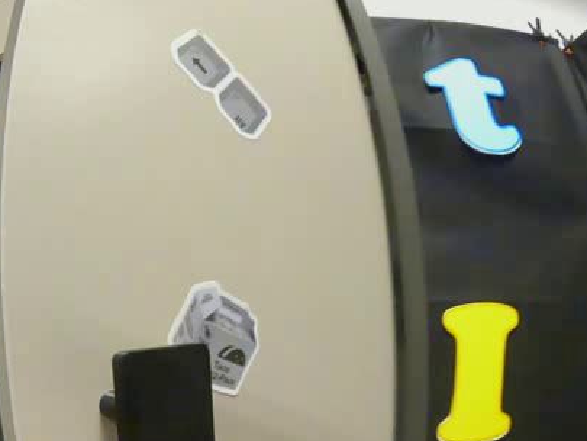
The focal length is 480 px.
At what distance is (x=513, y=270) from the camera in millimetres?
944

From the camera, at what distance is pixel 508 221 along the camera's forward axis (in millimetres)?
969

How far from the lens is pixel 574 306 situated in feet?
2.979

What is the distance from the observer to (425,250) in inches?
38.13

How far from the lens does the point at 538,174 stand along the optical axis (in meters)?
0.986

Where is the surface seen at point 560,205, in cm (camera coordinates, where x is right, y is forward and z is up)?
(63.0, 96.4, 7.8)

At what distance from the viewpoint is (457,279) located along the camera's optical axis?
95.0 centimetres

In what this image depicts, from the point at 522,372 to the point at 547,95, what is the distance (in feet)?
2.540

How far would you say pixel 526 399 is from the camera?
877 millimetres

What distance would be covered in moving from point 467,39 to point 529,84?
21.0cm

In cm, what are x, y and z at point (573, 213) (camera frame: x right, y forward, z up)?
(66.6, 95.6, 6.0)

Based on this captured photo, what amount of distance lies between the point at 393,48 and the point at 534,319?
31.57 inches

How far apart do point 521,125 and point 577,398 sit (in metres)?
0.721

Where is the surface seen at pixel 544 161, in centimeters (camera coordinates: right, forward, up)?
(60.5, 99.3, 19.1)

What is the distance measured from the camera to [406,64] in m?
1.096

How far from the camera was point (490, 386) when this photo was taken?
893 millimetres
